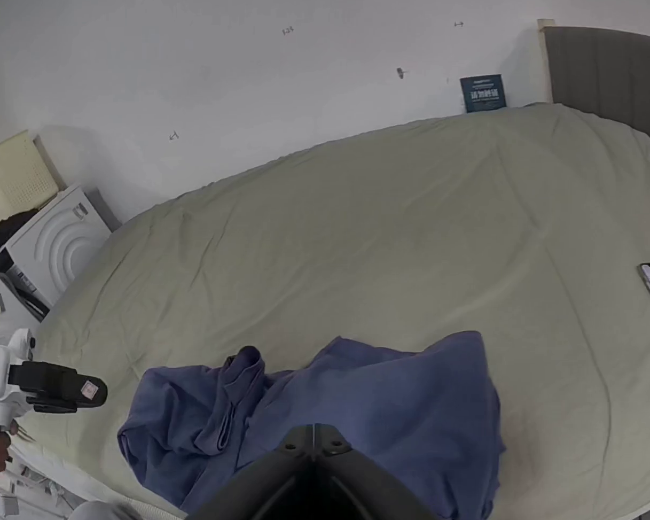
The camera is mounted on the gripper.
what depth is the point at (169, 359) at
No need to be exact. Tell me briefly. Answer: Depth: 0.41 m.
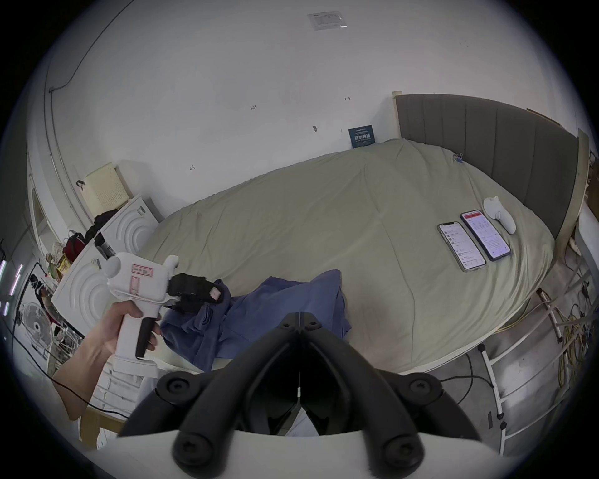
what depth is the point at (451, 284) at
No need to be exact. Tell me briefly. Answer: Depth: 0.24 m.
